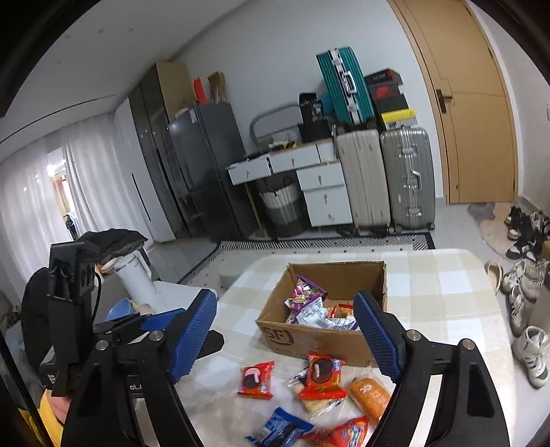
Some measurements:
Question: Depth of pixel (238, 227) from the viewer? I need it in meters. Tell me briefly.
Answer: Roughly 2.30 metres.

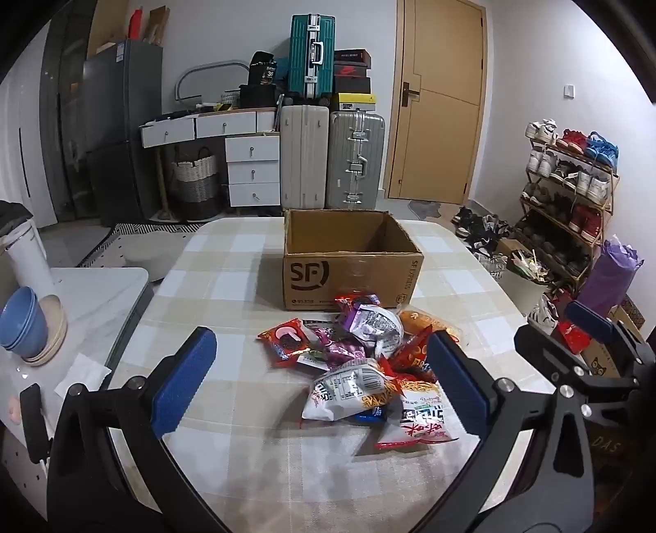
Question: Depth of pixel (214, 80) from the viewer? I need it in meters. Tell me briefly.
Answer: Roughly 1.75 metres.

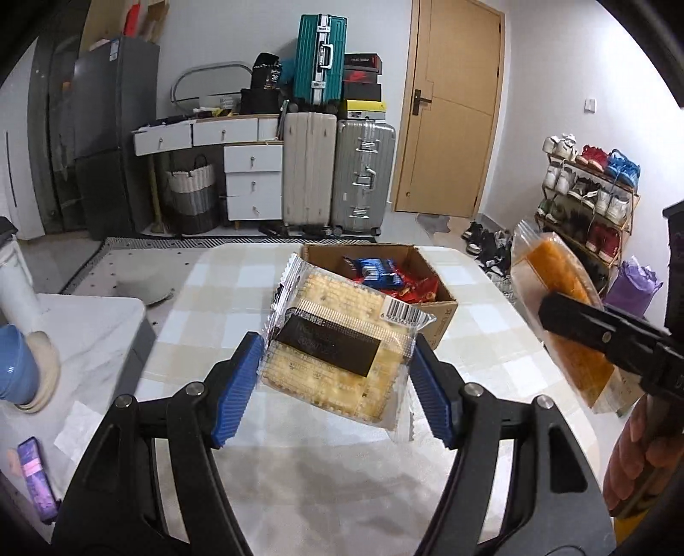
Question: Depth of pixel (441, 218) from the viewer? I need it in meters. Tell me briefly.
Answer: Roughly 2.91 metres.

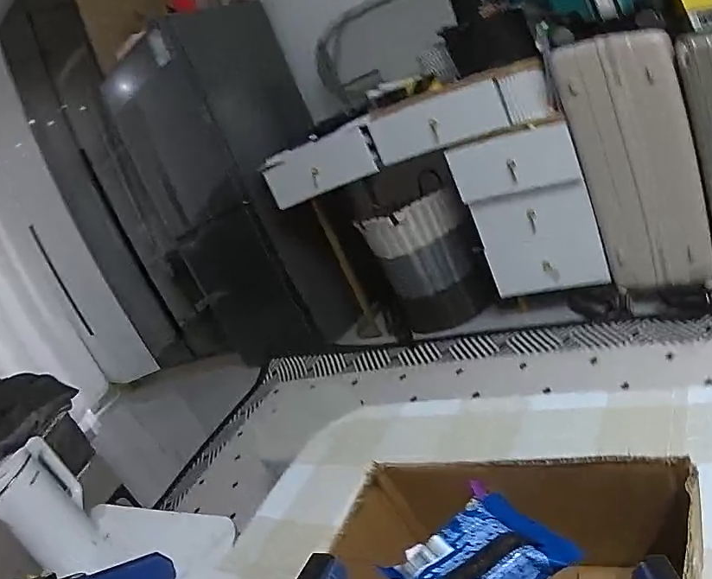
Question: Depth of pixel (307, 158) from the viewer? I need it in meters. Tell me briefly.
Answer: Roughly 1.85 metres.

